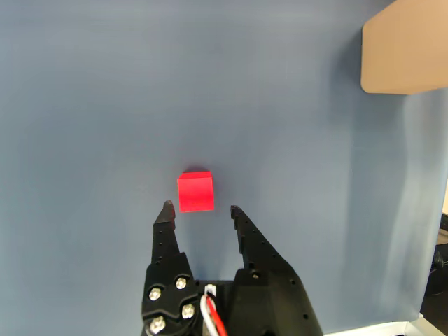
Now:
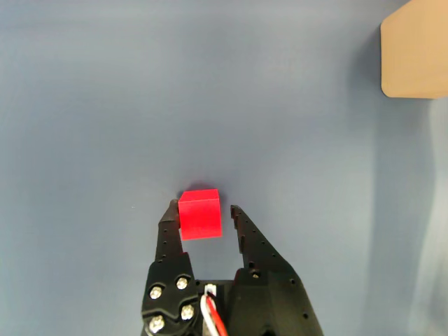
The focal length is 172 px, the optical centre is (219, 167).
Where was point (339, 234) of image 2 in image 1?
[318, 216]
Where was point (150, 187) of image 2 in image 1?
[149, 171]
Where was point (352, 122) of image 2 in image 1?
[333, 116]
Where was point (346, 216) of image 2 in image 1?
[324, 200]
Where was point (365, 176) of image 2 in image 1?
[342, 165]
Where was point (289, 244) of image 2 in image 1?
[273, 224]
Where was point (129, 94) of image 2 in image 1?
[131, 86]
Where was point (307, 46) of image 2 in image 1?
[295, 45]
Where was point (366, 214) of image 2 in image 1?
[342, 199]
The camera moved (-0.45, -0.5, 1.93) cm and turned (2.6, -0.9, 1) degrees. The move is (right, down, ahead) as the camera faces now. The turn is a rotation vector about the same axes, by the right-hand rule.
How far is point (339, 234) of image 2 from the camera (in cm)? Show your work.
Match in image 1: (318, 216)
Lens distortion: small
Without the rotation = (318, 216) rotated by (-2.6, 0.9, -1) degrees = (324, 223)
Shift in x = 324 - 339 = -15 px
Pixels from centre = 324 - 219 = 105 px
Depth = (focal length * move right - pixels from centre * move ahead) / shift = (172 * (-0.45) - 105 * 1.93) / (-15) = (-77.4 - 202.65) / (-15) = -280.05 / (-15) = 18.7 cm
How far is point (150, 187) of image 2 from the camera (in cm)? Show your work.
Match in image 1: (149, 171)
Lens distortion: small
Without the rotation = (149, 171) rotated by (-2.6, 0.9, -1) degrees = (152, 180)
Shift in y = 180 - 187 = -7 px, too small to triangulate
Depth ≈ 16.3 cm
